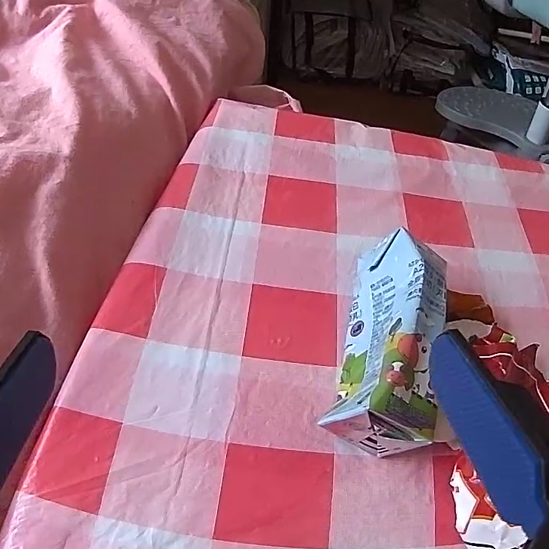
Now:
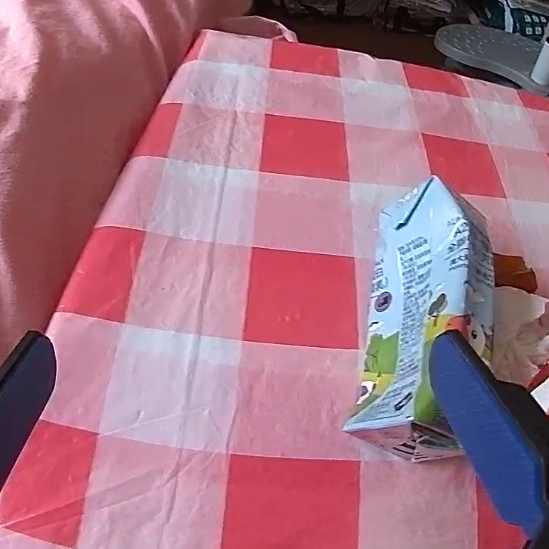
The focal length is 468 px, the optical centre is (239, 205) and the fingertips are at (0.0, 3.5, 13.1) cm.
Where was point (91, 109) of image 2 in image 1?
[123, 165]
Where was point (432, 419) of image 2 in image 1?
[385, 409]
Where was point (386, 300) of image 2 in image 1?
[359, 327]
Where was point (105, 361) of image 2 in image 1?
[129, 368]
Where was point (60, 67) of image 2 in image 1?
[97, 128]
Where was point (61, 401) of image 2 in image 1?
[91, 398]
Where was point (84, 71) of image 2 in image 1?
[116, 132]
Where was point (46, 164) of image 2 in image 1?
[85, 210]
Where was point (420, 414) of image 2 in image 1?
[374, 405]
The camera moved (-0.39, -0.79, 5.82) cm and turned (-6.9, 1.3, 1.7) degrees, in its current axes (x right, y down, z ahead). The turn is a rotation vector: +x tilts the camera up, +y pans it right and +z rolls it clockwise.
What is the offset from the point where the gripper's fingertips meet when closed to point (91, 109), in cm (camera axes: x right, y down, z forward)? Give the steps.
In image 1: (123, 165)
Lens distortion: too large to triangulate
Estimated depth ≈ 28.9 cm
Right of the camera ≈ -9.6 cm
Down from the camera ≈ -6.3 cm
From the fingertips = (right, down, depth) - fingertips = (-9.6, -6.3, 28.9) - (0.0, 3.5, 13.1) = (-9.6, -9.8, 15.8) cm
Would the fingertips close on that exact spot? no
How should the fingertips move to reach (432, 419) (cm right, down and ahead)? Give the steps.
In image 1: (385, 409)
Lens distortion: noticeable, but triangulation still works here
With the camera's turn undone = (385, 409) rotated by (6.9, -1.3, -1.7) degrees = (372, 340)
Parallax in y = 340 - 419 = -79 px
Pixels from centre = 340 - 205 = 135 px
Depth = (focal length × move down - pixels from centre × move ahead) / parallax = (468 × (-0.79) - 135 × 5.82) / (-79) = (-369.72 - 785.7) / (-79) = -1155.42 / (-79) = 14.6 cm
Right of the camera ≈ 7.1 cm
Down from the camera ≈ 7.7 cm
From the fingertips = (right, down, depth) - fingertips = (7.1, 7.7, 14.6) - (0.0, 3.5, 13.1) = (7.1, 4.2, 1.5) cm
Would the fingertips close on that exact spot? no
